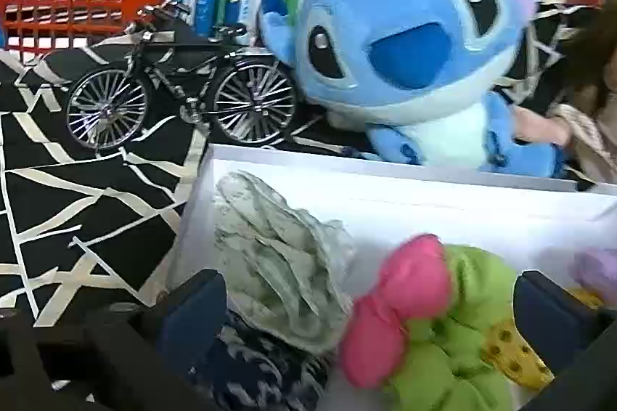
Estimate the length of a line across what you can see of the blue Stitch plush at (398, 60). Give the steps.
True size ≈ 14.6 cm
Edge pixels: (297, 79), (519, 39)
Apparent size = √((519 - 297)² + (79 - 39)²) = 226 px
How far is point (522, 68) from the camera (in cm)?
46.7
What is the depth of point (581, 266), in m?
0.282
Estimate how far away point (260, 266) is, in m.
0.221
